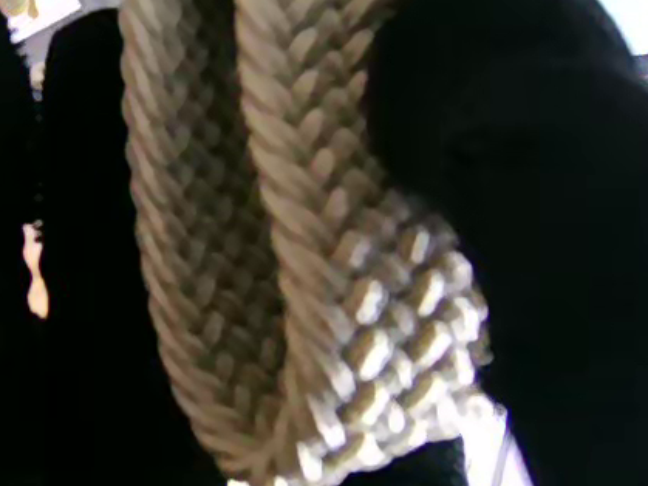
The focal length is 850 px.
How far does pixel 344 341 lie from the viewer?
0.093 metres

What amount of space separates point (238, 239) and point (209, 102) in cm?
1.6

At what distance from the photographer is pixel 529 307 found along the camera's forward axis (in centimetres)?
6.9

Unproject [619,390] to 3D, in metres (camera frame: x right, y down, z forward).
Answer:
(0.019, 0.010, 0.063)

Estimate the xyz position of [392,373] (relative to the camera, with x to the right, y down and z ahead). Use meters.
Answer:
(0.006, 0.014, 0.095)

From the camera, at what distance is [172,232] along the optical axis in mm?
93

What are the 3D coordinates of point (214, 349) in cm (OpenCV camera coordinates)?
(-1.3, 1.2, 9.8)

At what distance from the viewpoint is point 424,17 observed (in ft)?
0.276

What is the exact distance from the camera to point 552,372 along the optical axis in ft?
0.219

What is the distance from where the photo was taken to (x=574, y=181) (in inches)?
2.66

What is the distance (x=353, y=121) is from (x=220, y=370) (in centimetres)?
3.2

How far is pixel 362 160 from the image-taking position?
91 mm

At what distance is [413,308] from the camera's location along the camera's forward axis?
0.095 meters

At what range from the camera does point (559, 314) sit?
0.220 ft
